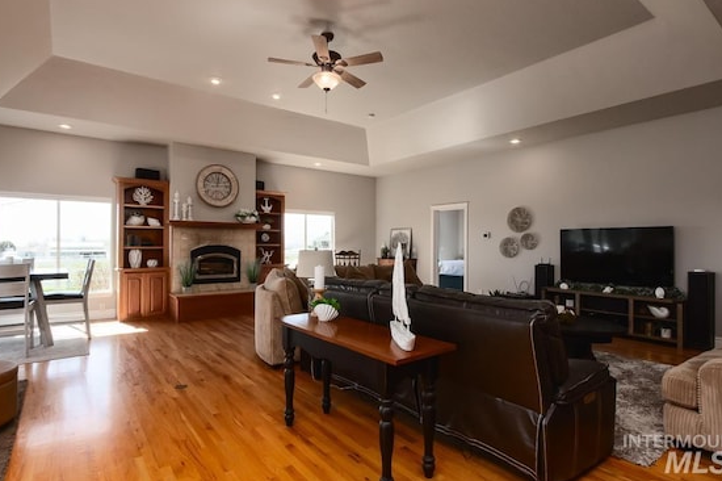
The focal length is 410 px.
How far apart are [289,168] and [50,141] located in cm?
420

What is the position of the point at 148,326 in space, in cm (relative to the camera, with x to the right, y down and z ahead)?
(-327, 132, 631)

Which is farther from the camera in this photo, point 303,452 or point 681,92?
point 681,92

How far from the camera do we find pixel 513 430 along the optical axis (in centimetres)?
222

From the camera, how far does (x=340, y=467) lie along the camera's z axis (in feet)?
7.99

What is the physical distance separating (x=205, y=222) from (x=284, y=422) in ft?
16.0

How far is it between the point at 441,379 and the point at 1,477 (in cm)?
255

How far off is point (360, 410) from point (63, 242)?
20.0ft

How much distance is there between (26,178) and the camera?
6.28m

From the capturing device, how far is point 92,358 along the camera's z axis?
15.1ft

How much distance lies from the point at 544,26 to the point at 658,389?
357 centimetres

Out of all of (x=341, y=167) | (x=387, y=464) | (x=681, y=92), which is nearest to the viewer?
(x=387, y=464)

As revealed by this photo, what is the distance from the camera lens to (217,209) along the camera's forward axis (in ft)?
24.4

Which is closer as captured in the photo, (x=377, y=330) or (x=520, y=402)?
(x=520, y=402)

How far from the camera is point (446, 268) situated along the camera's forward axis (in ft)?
32.4

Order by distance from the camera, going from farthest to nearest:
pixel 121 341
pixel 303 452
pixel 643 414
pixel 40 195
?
1. pixel 40 195
2. pixel 121 341
3. pixel 643 414
4. pixel 303 452

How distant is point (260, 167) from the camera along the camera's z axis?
8.60m

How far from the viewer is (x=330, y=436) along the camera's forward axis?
9.21ft

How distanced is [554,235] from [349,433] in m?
5.18

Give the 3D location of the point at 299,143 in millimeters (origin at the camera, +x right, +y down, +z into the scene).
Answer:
(-1134, -1792, 7511)

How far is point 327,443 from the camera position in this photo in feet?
8.91

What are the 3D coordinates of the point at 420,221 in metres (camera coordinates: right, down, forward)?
(1.32, -0.43, 9.03)

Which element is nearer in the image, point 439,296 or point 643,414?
point 439,296
